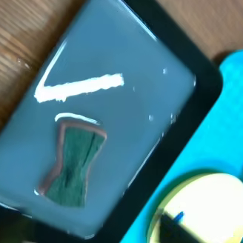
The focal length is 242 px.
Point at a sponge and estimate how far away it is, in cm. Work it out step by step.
Location: (72, 166)
Edge pixels: (61, 205), (83, 119)
Size in pixels = √((83 - 61)² + (205 - 119)²) = 89 px
Actual size ≈ 9.9 cm
Distance from the camera = focal length · actual size / size in pixels = 242 · 9.9 / 89 = 26.9 cm
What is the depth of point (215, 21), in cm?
30.4
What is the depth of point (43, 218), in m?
0.287
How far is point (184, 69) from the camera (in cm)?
29.7
